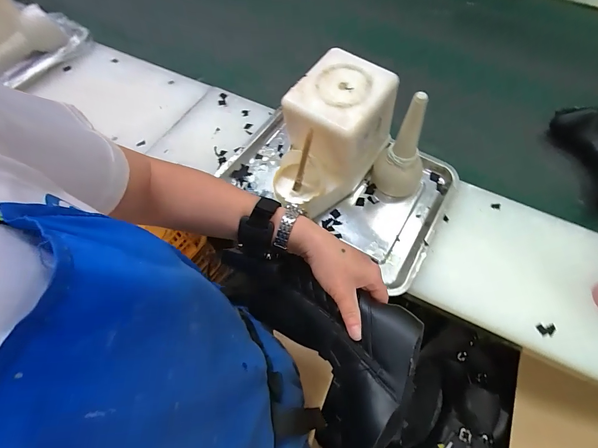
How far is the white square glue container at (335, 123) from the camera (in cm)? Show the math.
Edges: (365, 59), (286, 203)
Physical size ≈ 26.7 cm
Size in the image = √((365 - 286)² + (203 - 59)²) = 164 px
Focal length ≈ 320 px
Distance from the camera = focal length × physical size / size in the image = 320 × 26.7 / 164 = 52.1 cm
